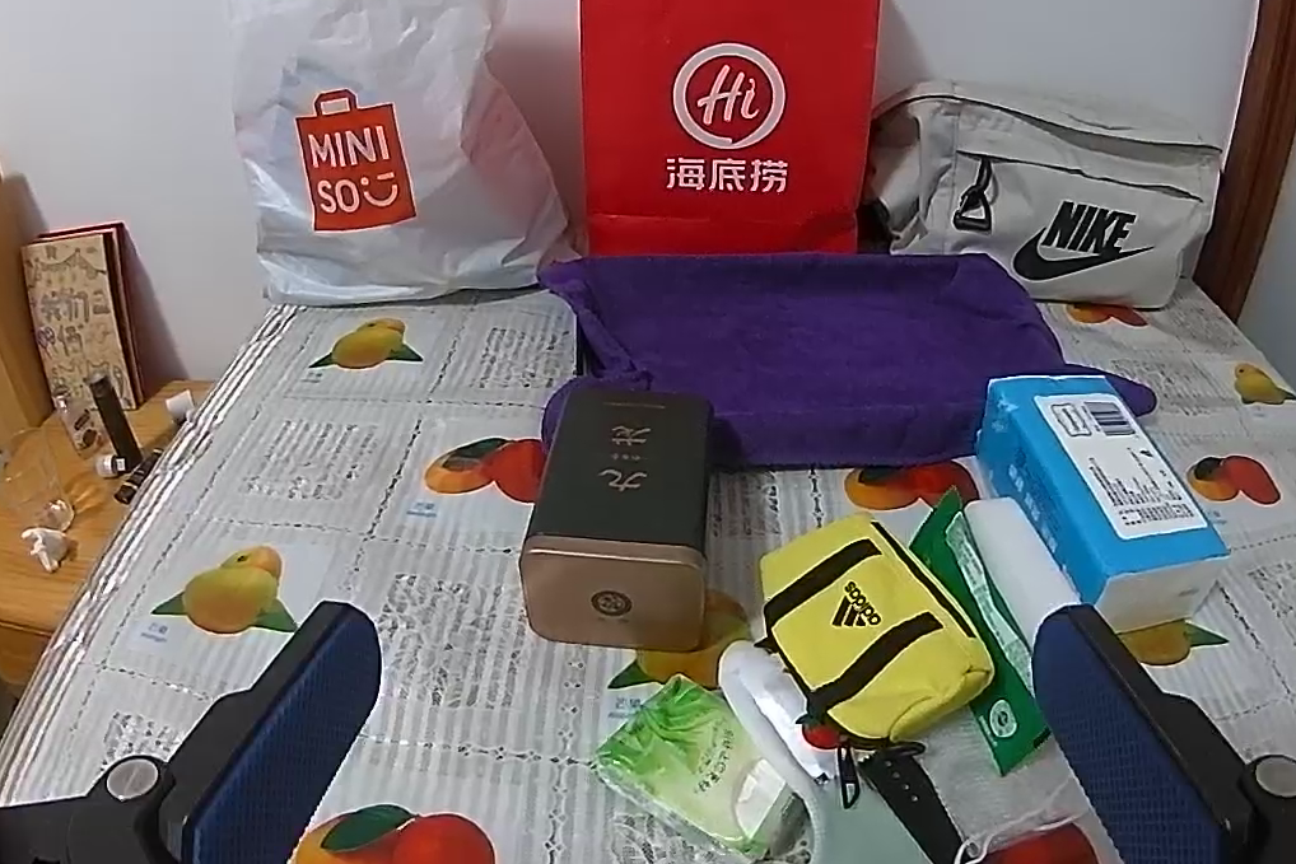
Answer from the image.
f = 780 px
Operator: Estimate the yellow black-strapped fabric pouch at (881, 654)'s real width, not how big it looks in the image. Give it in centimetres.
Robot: 7.1
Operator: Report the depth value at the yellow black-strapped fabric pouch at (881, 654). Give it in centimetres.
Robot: 28.8
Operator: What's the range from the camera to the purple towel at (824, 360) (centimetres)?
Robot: 55.3
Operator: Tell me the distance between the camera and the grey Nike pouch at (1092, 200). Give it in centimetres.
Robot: 61.1
